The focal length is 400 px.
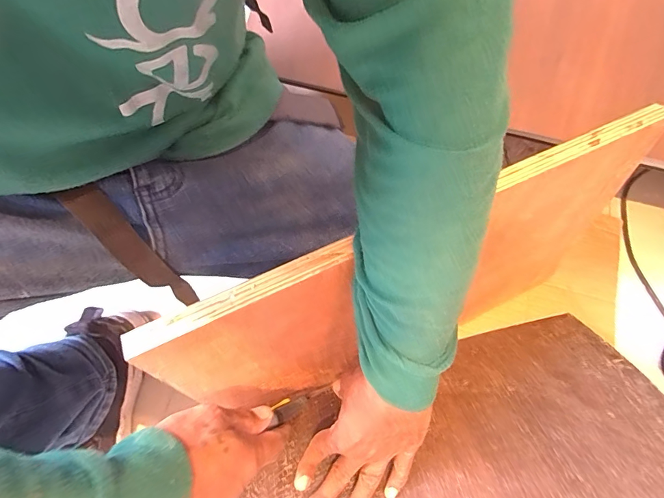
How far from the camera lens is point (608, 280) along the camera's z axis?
1.997 feet

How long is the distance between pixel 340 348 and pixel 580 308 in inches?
15.88

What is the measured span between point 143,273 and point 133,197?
67 millimetres

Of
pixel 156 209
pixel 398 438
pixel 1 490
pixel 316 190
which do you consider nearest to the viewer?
pixel 1 490

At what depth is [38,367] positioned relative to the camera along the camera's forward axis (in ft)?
1.350

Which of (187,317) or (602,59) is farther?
(602,59)

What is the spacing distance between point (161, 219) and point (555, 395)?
466mm

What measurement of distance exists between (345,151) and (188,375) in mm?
262

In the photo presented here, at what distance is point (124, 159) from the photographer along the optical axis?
11.40 inches

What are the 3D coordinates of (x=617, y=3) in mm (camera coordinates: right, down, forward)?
(375, -322, 506)

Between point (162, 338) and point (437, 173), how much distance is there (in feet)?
0.705

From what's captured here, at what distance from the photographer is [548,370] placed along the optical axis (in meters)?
0.492

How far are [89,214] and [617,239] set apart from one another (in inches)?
28.58

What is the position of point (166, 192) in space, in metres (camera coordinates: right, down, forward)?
(-0.124, -0.043, 0.307)

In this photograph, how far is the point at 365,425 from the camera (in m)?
0.337

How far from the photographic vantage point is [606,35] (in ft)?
1.668

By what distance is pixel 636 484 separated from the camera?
380mm

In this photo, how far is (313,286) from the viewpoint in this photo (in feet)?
1.013

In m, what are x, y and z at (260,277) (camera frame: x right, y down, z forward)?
(-0.052, 0.021, 0.300)

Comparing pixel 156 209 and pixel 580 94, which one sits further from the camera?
pixel 580 94

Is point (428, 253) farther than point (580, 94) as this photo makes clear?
No

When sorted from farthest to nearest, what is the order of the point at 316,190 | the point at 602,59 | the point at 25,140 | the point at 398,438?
the point at 602,59 → the point at 316,190 → the point at 398,438 → the point at 25,140

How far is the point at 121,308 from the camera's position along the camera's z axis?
0.547m
